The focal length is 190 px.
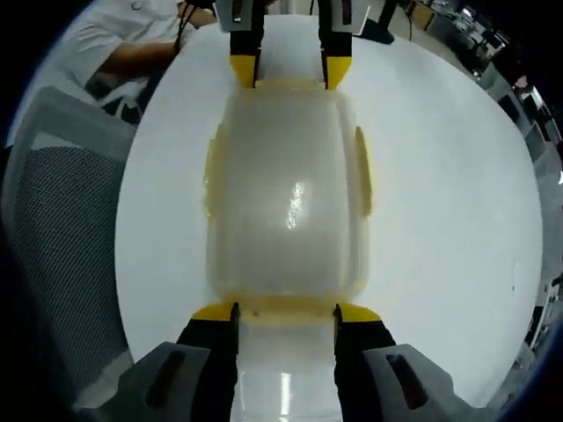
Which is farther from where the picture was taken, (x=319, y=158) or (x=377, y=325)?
(x=319, y=158)

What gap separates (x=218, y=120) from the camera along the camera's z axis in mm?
142

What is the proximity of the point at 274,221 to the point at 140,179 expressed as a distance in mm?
136

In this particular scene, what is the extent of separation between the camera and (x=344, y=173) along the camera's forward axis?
133 millimetres

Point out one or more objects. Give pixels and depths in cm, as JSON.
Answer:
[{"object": "container", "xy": [286, 194], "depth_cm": 12.5}]

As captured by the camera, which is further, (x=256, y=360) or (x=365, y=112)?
(x=365, y=112)

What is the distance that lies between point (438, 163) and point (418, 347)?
186 millimetres

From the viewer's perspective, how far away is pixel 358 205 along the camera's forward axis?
0.129 metres

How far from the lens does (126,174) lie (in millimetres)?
137

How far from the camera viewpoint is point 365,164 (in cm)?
13.5

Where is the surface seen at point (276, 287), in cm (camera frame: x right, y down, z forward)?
(-0.5, 4.8, 11.8)

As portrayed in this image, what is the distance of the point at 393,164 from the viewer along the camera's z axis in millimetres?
136

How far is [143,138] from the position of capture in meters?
0.143

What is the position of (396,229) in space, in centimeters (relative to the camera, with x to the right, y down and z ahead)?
(8.9, 1.1, 12.8)

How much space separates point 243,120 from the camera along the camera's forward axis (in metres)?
0.141

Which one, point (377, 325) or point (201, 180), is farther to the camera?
point (201, 180)

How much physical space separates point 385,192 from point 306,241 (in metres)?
0.076

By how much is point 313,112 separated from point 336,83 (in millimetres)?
35
